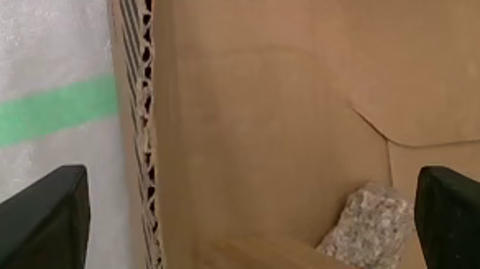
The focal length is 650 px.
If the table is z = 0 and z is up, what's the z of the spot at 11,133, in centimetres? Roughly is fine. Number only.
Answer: 0
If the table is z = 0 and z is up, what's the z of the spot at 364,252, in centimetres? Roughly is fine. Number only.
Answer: 3
